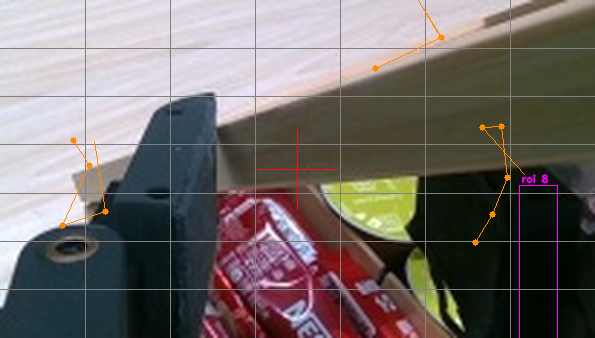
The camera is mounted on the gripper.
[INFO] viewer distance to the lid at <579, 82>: 5 centimetres
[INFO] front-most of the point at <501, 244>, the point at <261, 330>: The point at <501, 244>
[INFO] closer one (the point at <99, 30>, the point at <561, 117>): The point at <561, 117>
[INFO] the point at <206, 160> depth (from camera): 9 centimetres
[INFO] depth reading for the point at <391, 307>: 22 centimetres
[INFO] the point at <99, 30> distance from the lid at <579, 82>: 41 centimetres
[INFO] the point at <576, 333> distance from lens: 8 centimetres
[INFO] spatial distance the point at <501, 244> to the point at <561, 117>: 3 centimetres
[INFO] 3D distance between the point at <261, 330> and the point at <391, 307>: 5 centimetres
